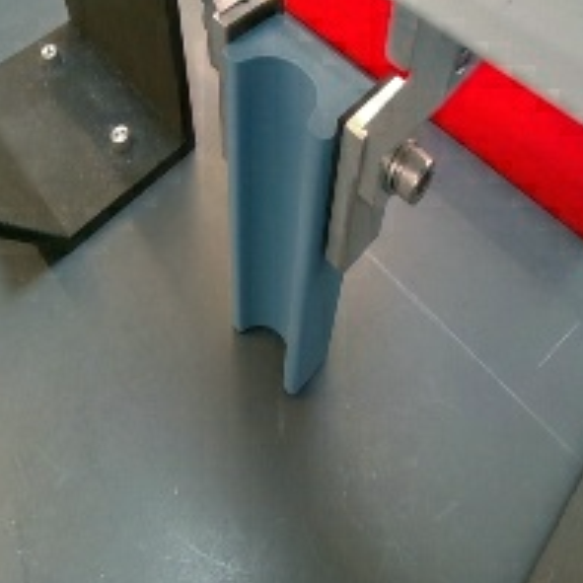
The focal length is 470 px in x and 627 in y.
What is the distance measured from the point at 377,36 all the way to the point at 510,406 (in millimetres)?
166

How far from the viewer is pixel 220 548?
0.540ft

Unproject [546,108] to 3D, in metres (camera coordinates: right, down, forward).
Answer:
(0.117, -0.063, 0.217)

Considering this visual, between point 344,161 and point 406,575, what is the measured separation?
11.4 centimetres

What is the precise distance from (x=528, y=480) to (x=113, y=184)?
0.681 feet

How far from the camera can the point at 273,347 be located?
0.20 meters

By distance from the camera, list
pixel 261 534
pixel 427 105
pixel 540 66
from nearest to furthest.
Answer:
pixel 540 66
pixel 427 105
pixel 261 534

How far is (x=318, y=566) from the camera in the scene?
0.538ft

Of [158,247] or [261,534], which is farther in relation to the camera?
[158,247]

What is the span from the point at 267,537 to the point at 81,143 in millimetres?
177

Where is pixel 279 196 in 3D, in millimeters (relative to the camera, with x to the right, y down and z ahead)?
(-4, -23, 150)

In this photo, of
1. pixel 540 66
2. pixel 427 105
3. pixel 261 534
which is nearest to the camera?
pixel 540 66

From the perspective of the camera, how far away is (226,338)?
0.20 m

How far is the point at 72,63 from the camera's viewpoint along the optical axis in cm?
26.6

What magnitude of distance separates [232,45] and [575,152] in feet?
0.56

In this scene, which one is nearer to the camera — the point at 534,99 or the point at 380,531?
the point at 380,531

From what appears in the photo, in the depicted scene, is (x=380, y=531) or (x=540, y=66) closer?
(x=540, y=66)

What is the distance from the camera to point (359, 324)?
0.21m

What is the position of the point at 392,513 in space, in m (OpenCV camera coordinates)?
(0.037, 0.061, 0.173)

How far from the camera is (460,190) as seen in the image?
0.24 metres

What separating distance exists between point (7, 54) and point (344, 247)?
267 millimetres

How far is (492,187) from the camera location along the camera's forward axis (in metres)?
0.25

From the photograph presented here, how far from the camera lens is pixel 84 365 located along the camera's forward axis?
0.19 m
